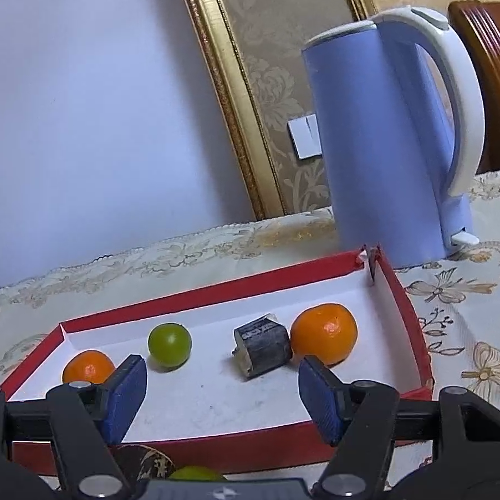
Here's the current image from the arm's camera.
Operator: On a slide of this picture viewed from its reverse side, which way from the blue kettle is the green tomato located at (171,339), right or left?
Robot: right
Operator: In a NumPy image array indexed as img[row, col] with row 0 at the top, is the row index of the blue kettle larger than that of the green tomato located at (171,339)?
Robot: no
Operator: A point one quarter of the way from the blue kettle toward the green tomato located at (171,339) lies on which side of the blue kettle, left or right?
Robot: left
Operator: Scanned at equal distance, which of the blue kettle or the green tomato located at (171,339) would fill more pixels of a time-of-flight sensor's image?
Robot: the blue kettle
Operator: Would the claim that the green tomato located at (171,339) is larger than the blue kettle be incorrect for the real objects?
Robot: yes
